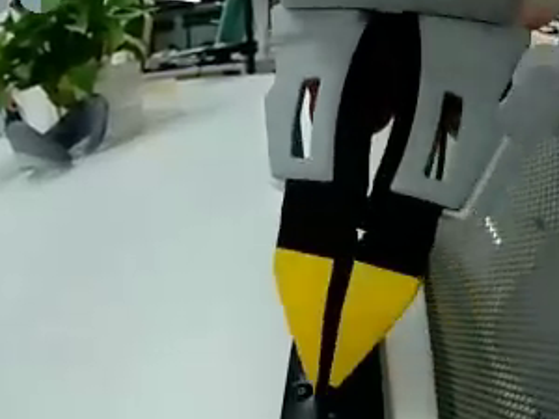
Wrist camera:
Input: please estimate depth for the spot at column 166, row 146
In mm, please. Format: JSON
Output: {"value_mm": 529}
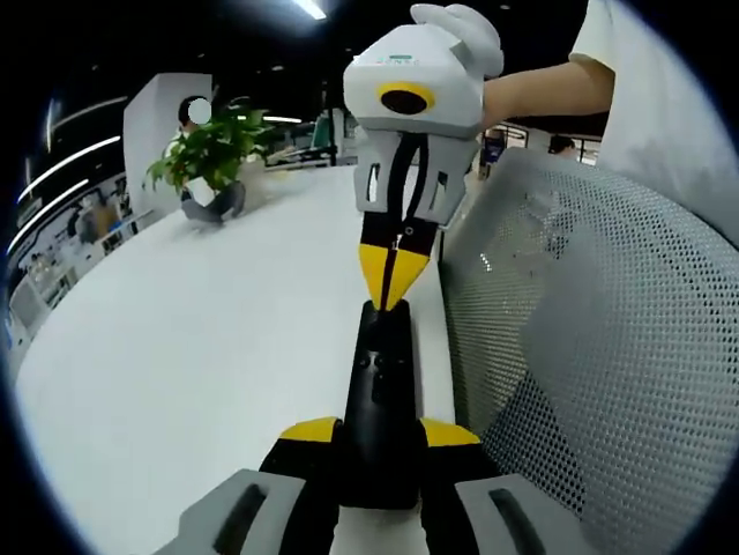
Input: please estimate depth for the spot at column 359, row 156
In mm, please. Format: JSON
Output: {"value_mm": 144}
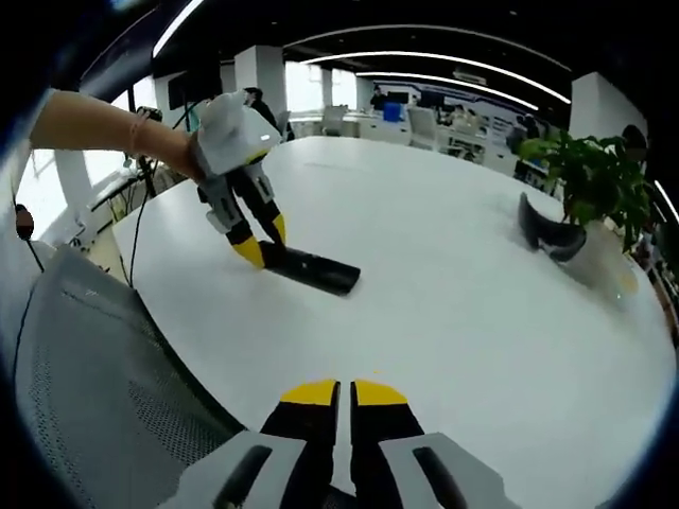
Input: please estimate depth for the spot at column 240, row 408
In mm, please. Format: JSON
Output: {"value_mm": 143}
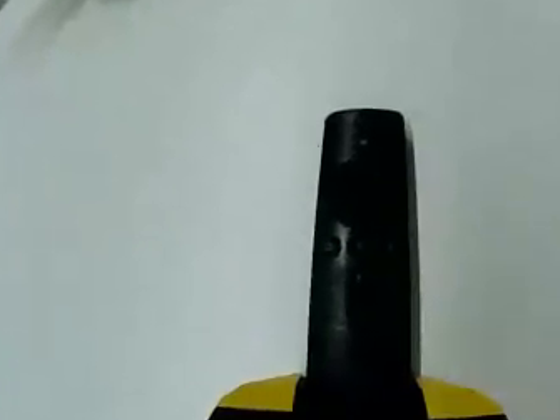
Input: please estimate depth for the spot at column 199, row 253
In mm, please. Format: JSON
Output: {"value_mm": 163}
